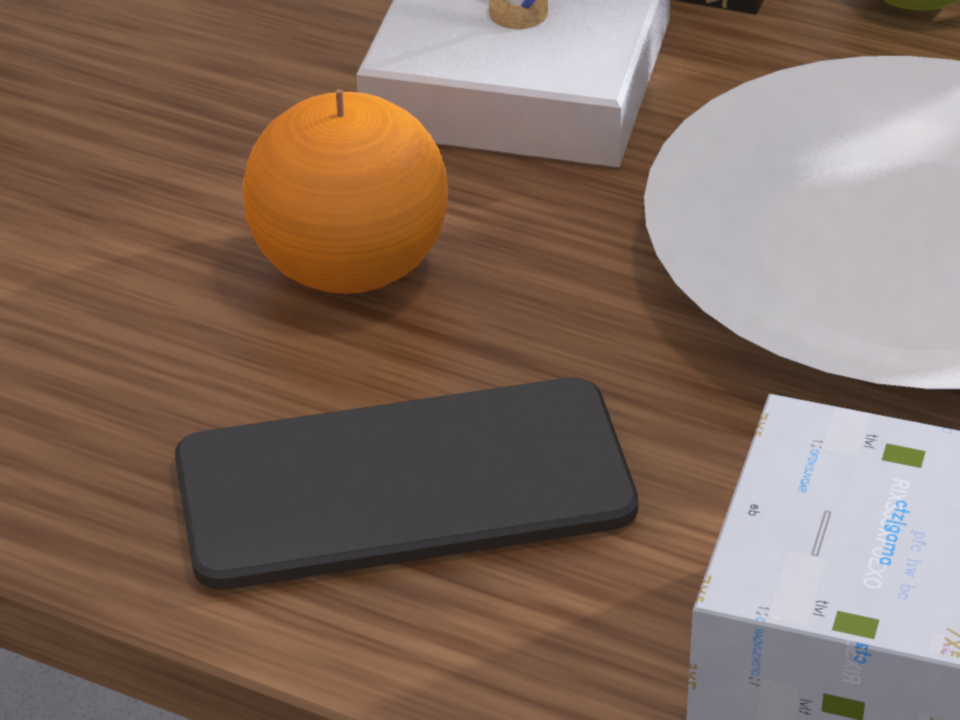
Prompt: Judging from the image, how far is the spot at (410,319) from the phone at (401,482) in centimeters? Digits only.
Response: 9.3

Prompt: Q: distance between the spot at (330,10) and the spot at (594,518) in centimeters? Digits only.
Response: 32.8

Prompt: Based on this photo, what's the distance between the spot at (708,271) and the spot at (326,281) in centimeters? Digits only.
Response: 13.5

Prompt: Is the distance from the camera to the spot at (418,64) greater than the distance to the phone at (401,482)? Answer yes or no.
Response: Yes

Prompt: What's the z-distance of the spot at (330,10) from the camera in centimeters? Digits only.
Response: 104.9

Prompt: Looking at this photo, what's the depth of the spot at (326,281) in centimeters? Digits only.
Response: 88.0

